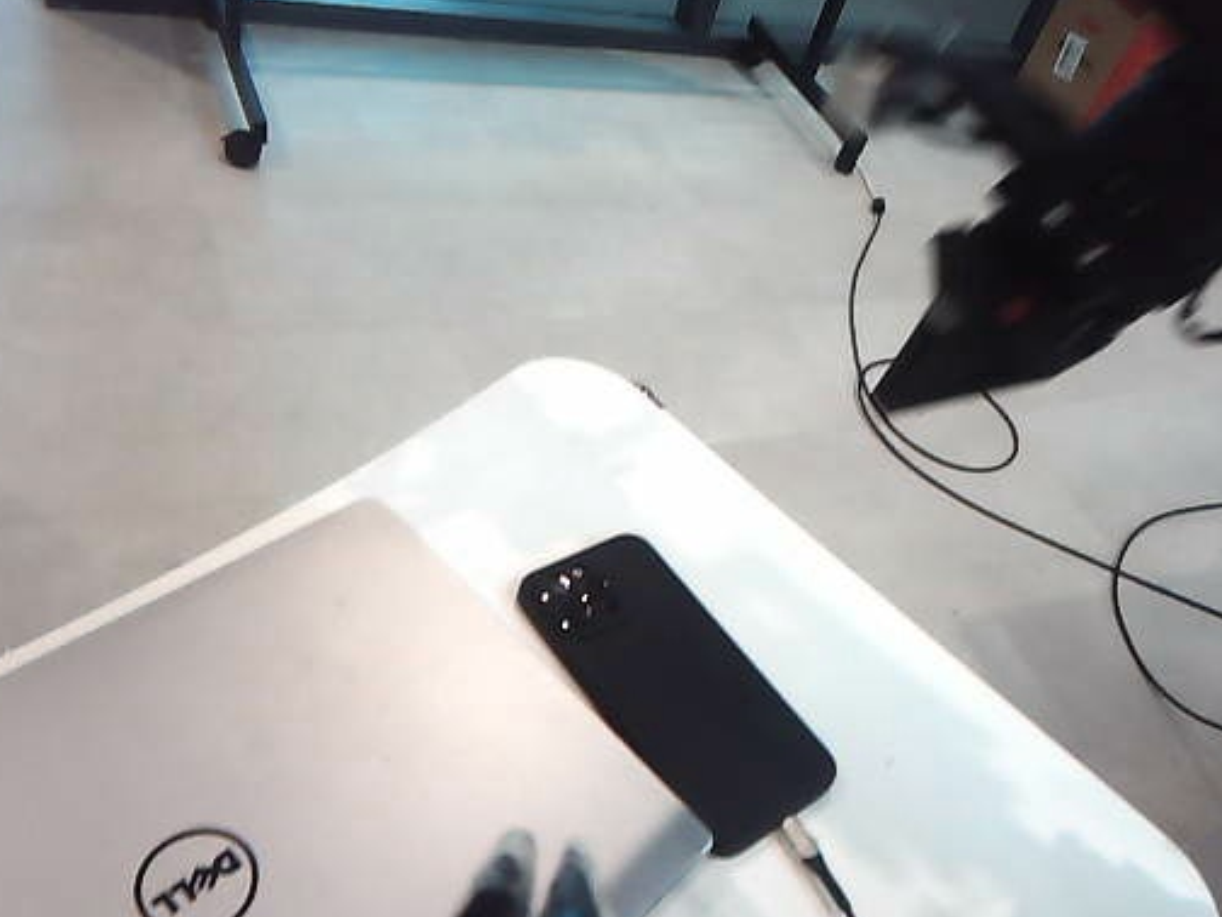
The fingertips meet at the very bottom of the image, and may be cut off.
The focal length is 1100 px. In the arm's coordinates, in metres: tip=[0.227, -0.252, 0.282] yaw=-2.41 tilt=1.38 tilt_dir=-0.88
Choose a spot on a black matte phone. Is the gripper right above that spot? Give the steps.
Black matte phone: pixel (658, 668)
Spot straight below the gripper: below the image
Offset right in the image ≈ 0.081 m
Offset up in the image ≈ 0.276 m
Image right, in the arm's axes = (cos(yaw), sin(yaw)) = (cos(-2.41), sin(-2.41)) = (-0.744, -0.668)
Image up, in the arm's axes = (-sin(yaw), cos(yaw)) = (0.668, -0.744)
Move = offset right × image right + offset up × image up = 0.081 × (-0.744, -0.668) + 0.276 × (0.668, -0.744) = (0.124, -0.259) m
New position = tip + move = (0.227, -0.252) + (0.124, -0.259) = (0.351, -0.511) m
Distance to move = √(0.124² + (-0.259)²) = 0.287 m
Lined up (within 0.02 m)? 0.287 ≥ 0.02, so no
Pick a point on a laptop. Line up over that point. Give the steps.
Laptop: pixel (221, 816)
Spot straight below the gripper: below the image
Offset right in the image ≈ -0.084 m
Offset up in the image ≈ 0.173 m
Image right, in the arm's axes = (cos(yaw), sin(yaw)) = (cos(-2.41), sin(-2.41)) = (-0.744, -0.668)
Image up, in the arm's axes = (-sin(yaw), cos(yaw)) = (0.668, -0.744)
Move = offset right × image right + offset up × image up = -0.084 × (-0.744, -0.668) + 0.173 × (0.668, -0.744) = (0.178, -0.073) m
New position = tip + move = (0.227, -0.252) + (0.178, -0.073) = (0.405, -0.325) m
Distance to move = √(0.178² + (-0.073)²) = 0.192 m
Lined up to begin with (within 0.02 m)? 0.192 ≥ 0.02, so no
